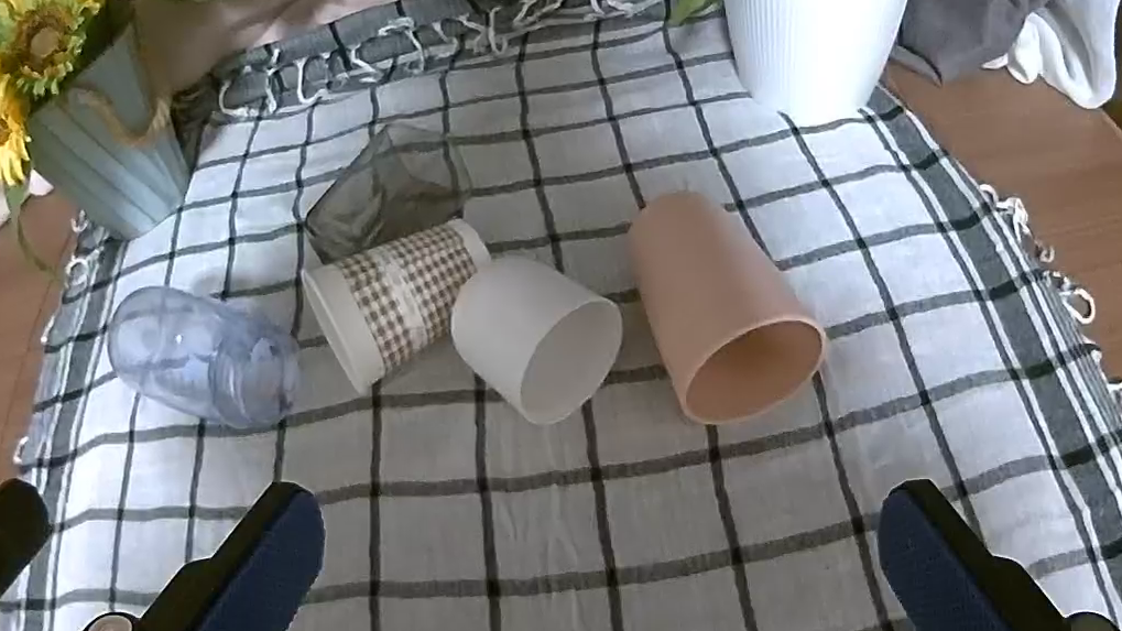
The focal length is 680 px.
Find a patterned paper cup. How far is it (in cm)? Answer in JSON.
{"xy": [383, 303], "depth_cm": 32.7}
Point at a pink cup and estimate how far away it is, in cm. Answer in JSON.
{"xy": [732, 372], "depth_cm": 33.6}
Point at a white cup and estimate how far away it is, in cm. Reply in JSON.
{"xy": [543, 337], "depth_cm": 29.5}
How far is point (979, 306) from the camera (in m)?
0.35
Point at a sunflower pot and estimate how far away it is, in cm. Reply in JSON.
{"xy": [102, 139], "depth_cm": 39.6}
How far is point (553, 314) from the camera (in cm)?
30.1
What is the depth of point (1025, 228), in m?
0.38
